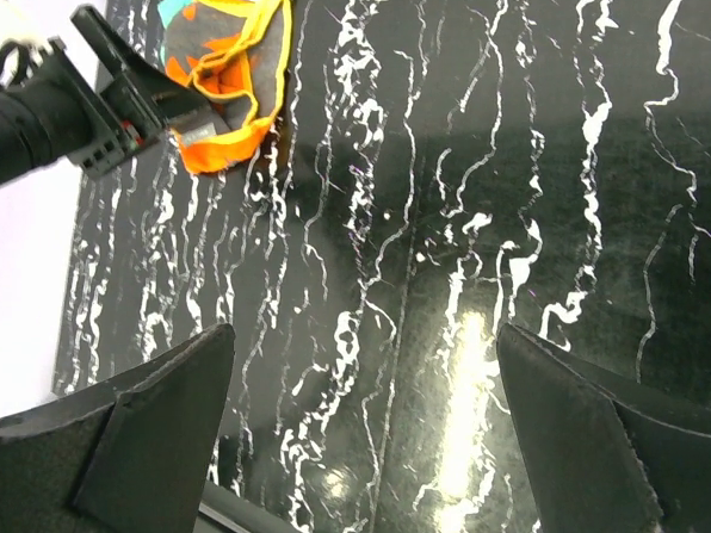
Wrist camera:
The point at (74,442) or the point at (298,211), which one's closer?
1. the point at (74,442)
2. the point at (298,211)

1

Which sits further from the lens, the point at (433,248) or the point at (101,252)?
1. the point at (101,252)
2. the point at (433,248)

1

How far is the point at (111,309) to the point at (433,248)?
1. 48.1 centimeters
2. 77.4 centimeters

1

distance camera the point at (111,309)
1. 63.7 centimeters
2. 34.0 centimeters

1

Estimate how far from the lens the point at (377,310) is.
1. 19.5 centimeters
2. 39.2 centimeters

2

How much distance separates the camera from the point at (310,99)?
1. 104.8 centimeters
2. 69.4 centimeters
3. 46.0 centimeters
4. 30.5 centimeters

3

